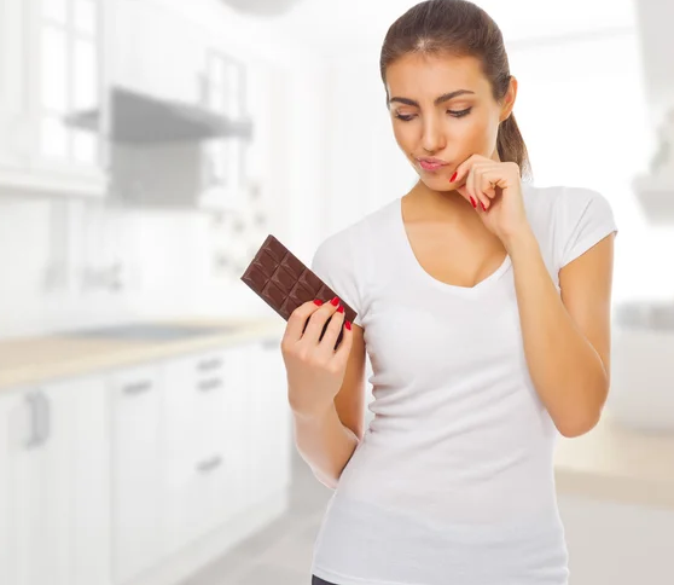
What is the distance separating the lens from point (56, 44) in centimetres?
252

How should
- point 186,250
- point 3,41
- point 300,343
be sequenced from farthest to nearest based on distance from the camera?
point 186,250, point 3,41, point 300,343

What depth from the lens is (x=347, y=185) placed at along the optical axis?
4.66 meters

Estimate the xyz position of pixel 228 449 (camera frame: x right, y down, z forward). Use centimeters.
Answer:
(-42, 61, 284)

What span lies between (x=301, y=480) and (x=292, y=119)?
2.16 meters

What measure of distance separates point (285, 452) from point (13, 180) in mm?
1702

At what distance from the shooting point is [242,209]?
3852 mm

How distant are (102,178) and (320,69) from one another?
246 centimetres

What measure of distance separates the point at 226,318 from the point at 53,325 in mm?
849

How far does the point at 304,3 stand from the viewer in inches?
154

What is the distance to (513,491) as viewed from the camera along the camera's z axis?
0.71m

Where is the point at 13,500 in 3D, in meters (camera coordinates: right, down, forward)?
(-0.82, 0.53, 1.85)

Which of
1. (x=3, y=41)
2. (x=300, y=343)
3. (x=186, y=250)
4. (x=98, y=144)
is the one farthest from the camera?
(x=186, y=250)

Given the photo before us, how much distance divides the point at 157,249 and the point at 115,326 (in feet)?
1.57

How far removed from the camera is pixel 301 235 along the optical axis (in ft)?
15.0

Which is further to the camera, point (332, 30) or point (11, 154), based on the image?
point (332, 30)

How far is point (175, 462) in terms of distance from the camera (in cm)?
252

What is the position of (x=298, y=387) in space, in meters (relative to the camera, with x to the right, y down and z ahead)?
(-0.04, 0.09, 0.71)

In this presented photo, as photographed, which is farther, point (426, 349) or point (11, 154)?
point (11, 154)

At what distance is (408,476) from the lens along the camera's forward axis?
28.6 inches

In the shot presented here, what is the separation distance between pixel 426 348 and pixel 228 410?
7.24ft

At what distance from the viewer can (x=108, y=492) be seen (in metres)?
2.18

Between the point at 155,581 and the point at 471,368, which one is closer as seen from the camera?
the point at 471,368
